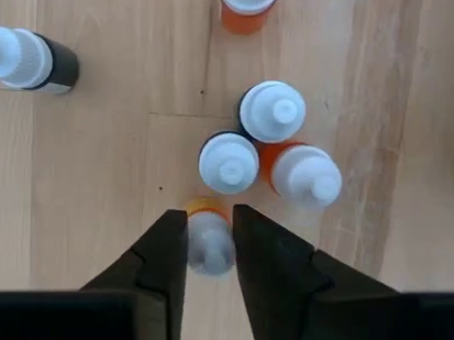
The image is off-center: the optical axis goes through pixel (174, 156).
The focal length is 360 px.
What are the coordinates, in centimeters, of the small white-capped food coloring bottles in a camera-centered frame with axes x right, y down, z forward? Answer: (2.4, -1.1, 9.0)
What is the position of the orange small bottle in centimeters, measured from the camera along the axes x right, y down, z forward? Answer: (0.9, 2.1, 9.8)
